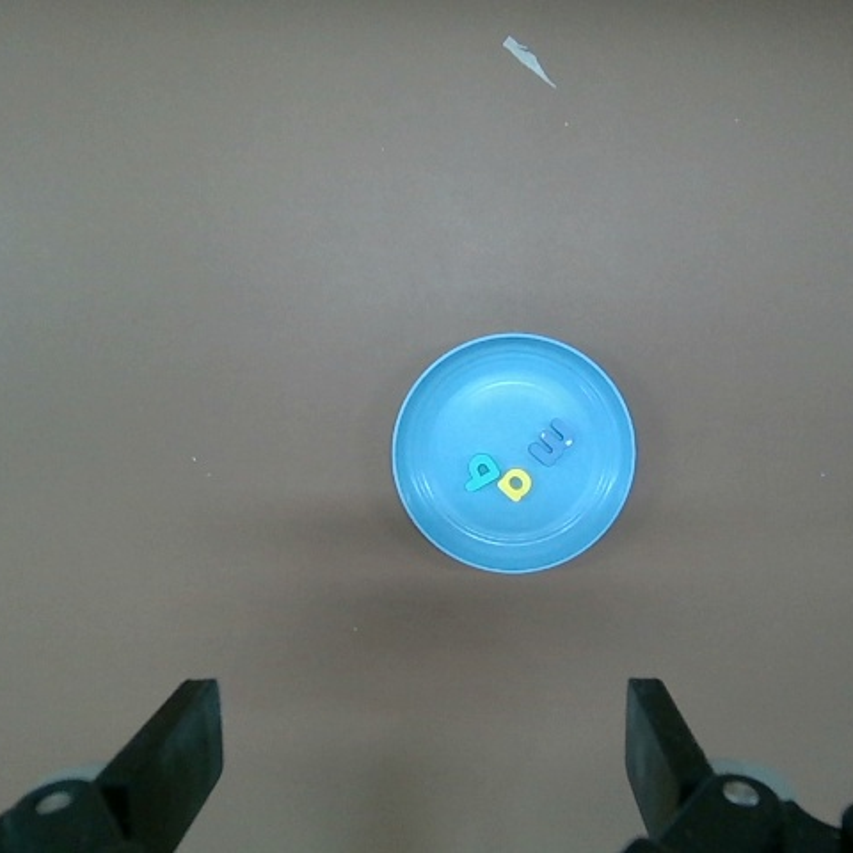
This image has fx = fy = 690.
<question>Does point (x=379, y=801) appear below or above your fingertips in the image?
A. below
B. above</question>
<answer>A</answer>
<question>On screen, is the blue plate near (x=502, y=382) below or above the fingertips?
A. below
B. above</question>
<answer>B</answer>
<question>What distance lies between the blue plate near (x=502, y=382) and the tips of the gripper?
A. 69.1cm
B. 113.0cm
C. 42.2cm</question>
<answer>C</answer>
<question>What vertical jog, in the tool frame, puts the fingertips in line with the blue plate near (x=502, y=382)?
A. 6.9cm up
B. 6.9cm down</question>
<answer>A</answer>
